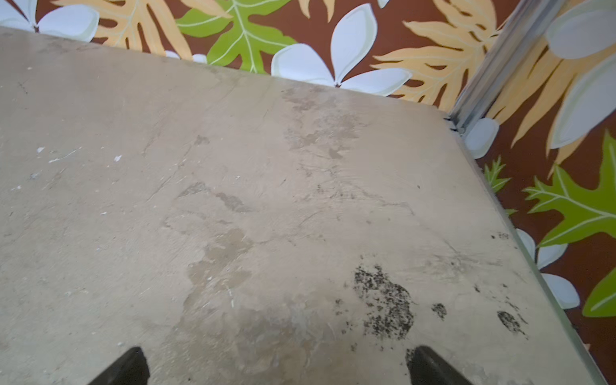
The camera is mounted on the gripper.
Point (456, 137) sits 17.3 inches from the camera.
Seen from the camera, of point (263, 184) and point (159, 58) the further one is point (159, 58).
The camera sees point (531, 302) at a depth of 10.0 inches.
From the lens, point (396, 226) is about 10.9 inches away.
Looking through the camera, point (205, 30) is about 16.5 inches away.
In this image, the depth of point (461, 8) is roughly 16.4 inches.
